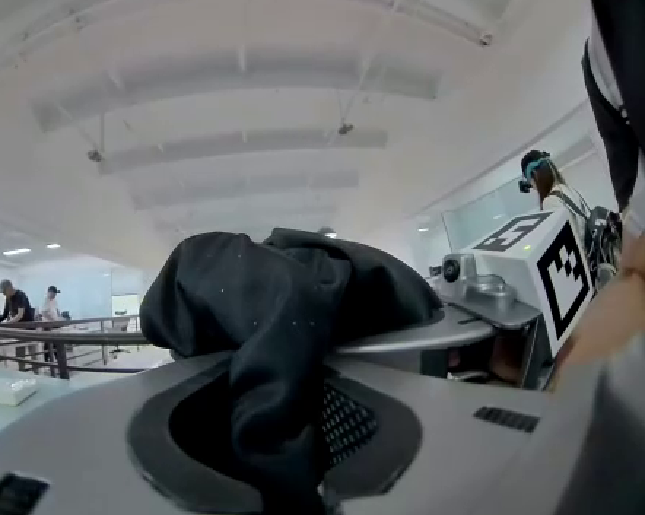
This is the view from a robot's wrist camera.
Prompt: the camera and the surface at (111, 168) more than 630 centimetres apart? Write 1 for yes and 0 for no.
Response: 0

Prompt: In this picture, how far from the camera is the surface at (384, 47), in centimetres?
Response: I'd estimate 204.3 centimetres.

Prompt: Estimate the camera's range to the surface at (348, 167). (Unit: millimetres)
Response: Roughly 4712 millimetres.

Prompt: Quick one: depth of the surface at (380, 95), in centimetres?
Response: 280.2 centimetres or so.

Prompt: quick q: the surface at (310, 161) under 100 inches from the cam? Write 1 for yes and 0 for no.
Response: 0

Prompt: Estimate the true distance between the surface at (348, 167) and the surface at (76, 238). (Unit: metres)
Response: ~5.569 metres

